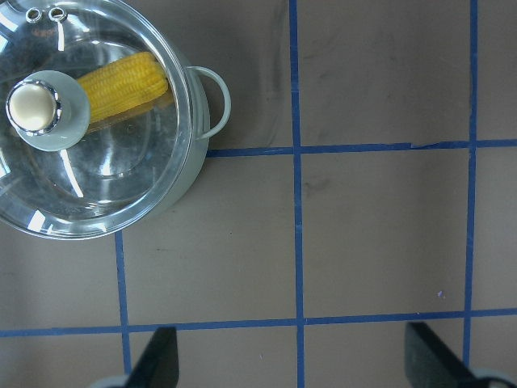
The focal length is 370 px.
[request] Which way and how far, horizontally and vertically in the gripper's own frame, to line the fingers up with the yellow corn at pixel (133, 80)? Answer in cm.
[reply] Move 14.6 cm to the left and 15.6 cm up.
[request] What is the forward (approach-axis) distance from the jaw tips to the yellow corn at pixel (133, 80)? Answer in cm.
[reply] It's 24.8 cm.
